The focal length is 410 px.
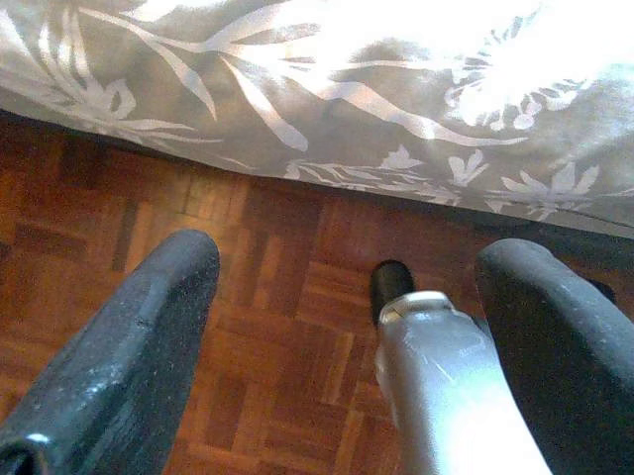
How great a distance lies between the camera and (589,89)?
0.227 m

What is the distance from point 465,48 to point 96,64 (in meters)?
0.239

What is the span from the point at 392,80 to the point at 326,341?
0.528 m

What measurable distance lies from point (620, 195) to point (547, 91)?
0.320 ft

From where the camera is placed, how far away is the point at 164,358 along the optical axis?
6.7 centimetres

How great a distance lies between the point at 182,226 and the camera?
0.692 meters

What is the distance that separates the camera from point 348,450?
27.51 inches

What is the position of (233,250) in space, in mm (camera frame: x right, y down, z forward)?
(-148, 23, 690)

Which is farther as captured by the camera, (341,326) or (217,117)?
(341,326)

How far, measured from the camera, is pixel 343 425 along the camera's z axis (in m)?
0.696

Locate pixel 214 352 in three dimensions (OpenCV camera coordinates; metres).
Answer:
(-0.184, 0.204, 0.704)

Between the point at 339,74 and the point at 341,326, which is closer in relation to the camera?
the point at 339,74

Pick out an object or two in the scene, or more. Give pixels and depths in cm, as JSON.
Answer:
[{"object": "parquet floor", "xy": [277, 327], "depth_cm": 69.3}]

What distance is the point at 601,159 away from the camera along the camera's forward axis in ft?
0.818

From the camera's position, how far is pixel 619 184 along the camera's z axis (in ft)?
0.851

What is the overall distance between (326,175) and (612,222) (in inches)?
9.27

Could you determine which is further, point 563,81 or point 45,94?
point 45,94

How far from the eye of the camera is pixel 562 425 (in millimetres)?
70
